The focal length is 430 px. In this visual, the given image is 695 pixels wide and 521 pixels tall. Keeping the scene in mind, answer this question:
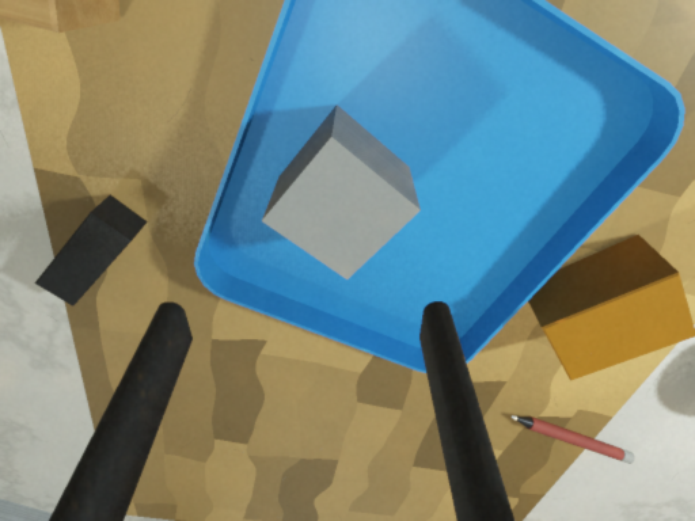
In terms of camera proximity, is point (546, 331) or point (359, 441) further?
point (359, 441)

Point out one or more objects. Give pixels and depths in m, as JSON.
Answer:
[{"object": "pen", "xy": [576, 438], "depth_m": 0.326}, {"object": "tray", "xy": [473, 144], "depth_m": 0.206}, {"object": "block", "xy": [342, 196], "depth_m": 0.171}]

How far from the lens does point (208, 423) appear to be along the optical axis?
1.111 ft

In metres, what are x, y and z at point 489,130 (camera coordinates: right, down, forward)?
(0.067, -0.061, 0.202)

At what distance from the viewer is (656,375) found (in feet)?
0.976

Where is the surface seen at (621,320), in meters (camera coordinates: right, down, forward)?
(0.141, 0.031, 0.221)

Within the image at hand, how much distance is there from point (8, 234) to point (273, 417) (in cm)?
21.2

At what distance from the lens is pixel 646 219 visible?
23.0 cm

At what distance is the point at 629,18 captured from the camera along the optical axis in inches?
7.00

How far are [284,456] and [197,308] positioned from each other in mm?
168

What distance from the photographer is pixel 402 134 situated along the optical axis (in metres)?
0.204

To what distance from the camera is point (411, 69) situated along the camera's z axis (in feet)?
0.616

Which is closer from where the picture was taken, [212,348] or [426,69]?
[426,69]

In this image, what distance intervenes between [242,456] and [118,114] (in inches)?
11.23

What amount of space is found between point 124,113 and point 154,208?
5.0 cm

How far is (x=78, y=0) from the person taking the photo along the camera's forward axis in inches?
5.91

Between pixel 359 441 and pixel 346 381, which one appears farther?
pixel 359 441

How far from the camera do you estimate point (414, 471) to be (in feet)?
1.216
